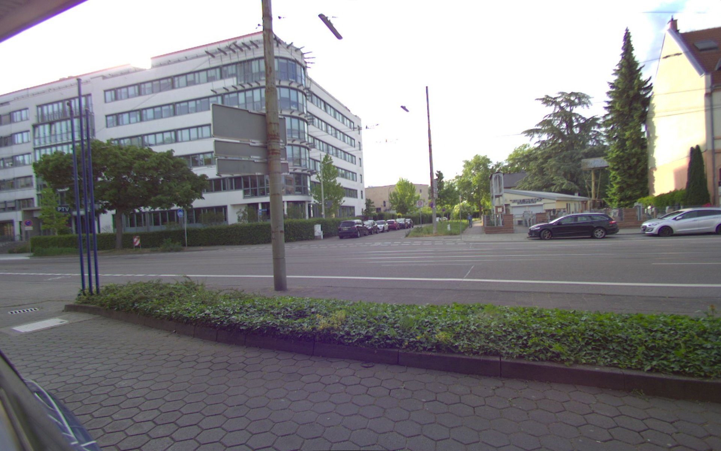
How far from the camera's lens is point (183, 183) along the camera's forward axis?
1259 inches

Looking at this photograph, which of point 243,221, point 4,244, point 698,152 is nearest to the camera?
point 698,152

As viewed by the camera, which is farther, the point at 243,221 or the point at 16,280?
the point at 243,221

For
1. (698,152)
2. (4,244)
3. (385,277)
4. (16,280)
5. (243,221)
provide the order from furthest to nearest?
(4,244), (243,221), (698,152), (16,280), (385,277)

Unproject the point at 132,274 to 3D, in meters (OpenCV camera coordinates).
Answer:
(-9.55, 2.11, 16.10)

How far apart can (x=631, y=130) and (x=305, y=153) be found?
33.7 metres

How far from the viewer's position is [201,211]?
144ft

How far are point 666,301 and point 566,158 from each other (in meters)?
74.2

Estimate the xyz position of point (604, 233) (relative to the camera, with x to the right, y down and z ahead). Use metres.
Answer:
(14.69, 0.53, 22.06)

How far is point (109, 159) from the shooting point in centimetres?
2924

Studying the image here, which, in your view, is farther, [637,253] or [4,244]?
[4,244]

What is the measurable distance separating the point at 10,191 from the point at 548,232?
69.5 metres

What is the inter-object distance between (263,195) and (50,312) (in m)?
36.6

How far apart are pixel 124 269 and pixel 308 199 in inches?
1026

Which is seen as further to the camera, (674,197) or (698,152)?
(674,197)

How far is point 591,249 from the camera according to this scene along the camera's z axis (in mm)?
15386

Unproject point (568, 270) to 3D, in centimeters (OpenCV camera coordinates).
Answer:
(610, 127, 1069)

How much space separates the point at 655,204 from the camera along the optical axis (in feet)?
105

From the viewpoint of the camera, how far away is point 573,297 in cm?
718

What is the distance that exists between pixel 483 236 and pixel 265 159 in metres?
21.9

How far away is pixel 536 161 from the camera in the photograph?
79.0m

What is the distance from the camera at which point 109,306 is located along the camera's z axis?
6.97 meters

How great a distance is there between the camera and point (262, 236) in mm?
32084
